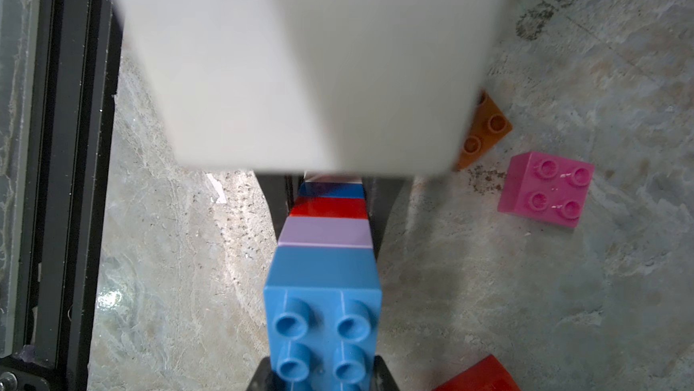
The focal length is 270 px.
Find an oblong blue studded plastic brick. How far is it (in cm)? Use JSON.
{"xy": [348, 365], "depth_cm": 8.2}
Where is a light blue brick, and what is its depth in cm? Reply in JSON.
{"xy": [322, 293], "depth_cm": 7.5}
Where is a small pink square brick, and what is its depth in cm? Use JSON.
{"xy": [546, 182], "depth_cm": 13.9}
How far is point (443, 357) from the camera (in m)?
0.168
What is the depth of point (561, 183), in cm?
13.9
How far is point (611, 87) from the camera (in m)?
0.147
